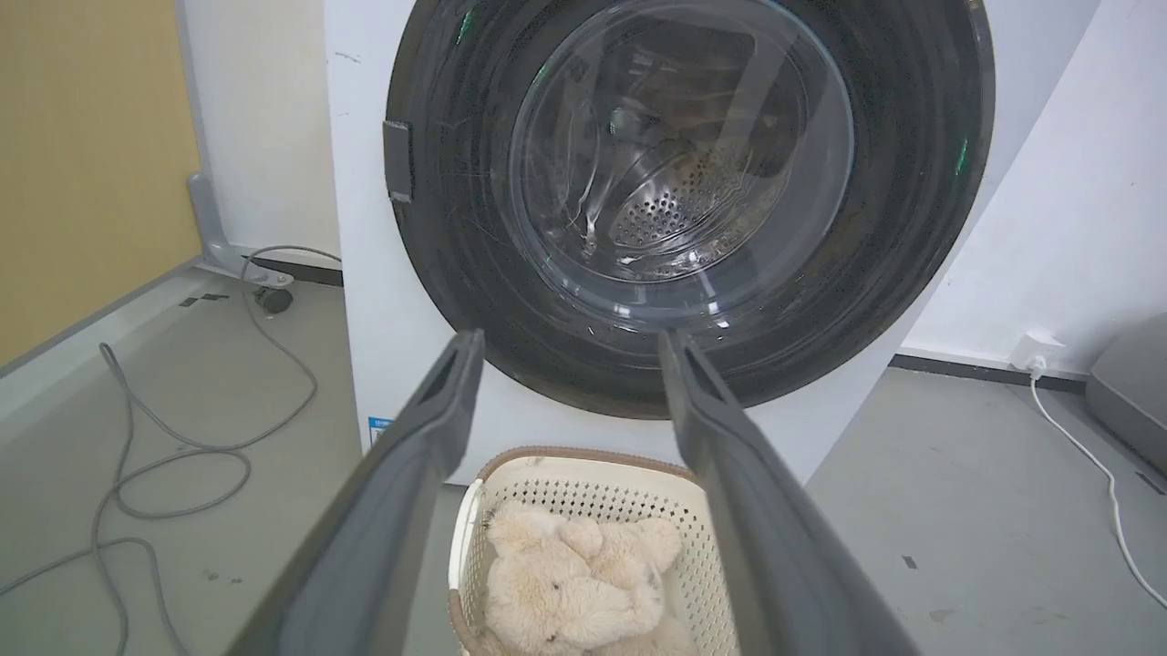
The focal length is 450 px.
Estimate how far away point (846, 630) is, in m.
0.046
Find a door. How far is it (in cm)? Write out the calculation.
Location: (912, 183)
Edge pixels: (394, 210), (968, 210)
Size in the image = 968 - 394 = 574 px
Physical size ≈ 49.5 cm
Depth = focal length · physical size / size in the image = 450 · 49.5 / 574 = 38.8 cm
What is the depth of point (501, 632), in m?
0.414
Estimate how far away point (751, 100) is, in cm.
41.2
